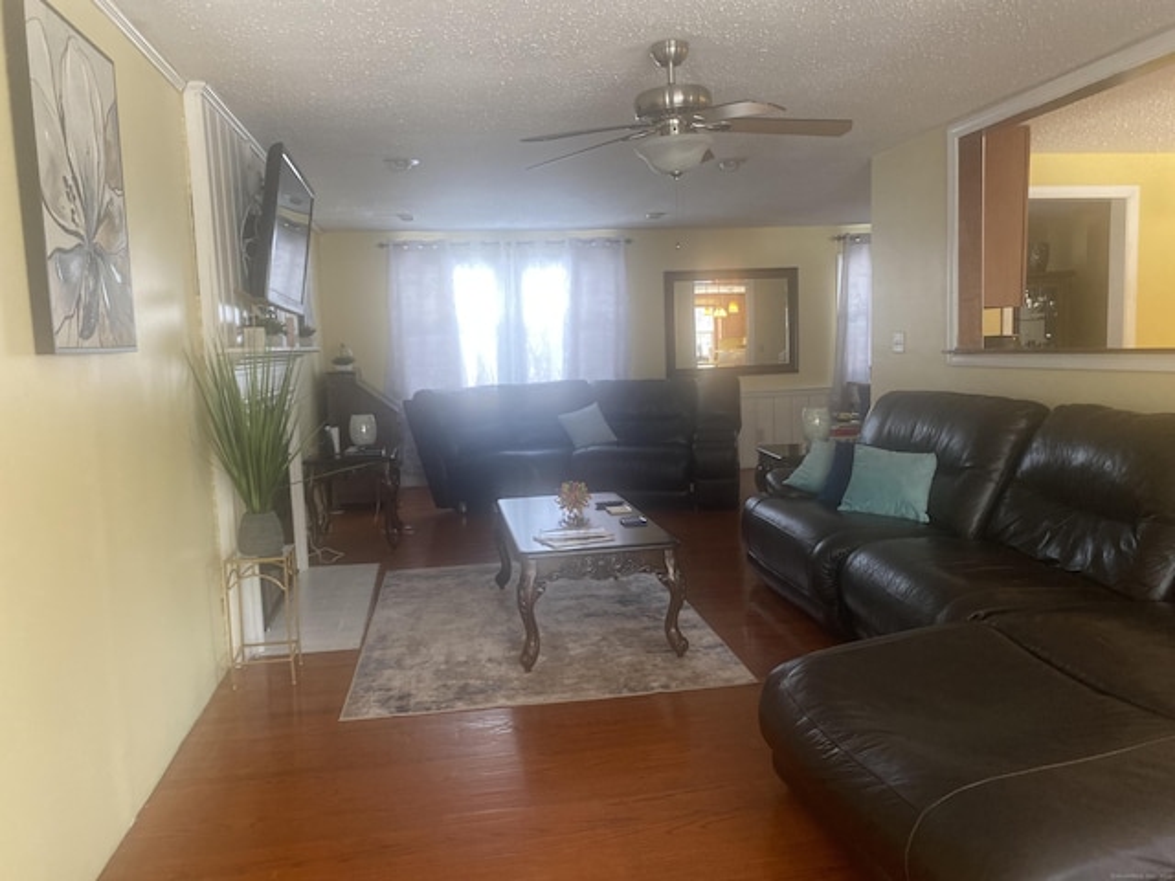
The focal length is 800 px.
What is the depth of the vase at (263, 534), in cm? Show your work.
Endpoints: (237, 534), (284, 535)
Actual span ~ 18.5 cm
Span in the image = sqrt((284 - 237)**2 + (535 - 534)**2) = 47 px
Depth = focal length * actual span / span in the image = 800 * 18.5 / 47 = 314.9 cm
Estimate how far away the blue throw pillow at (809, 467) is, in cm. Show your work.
Endpoints: (834, 441), (799, 490)
Actual span ~ 31.4 cm
Span in the image = sqrt((834 - 799)**2 + (490 - 441)**2) = 60 px
Depth = focal length * actual span / span in the image = 800 * 31.4 / 60 = 418.7 cm
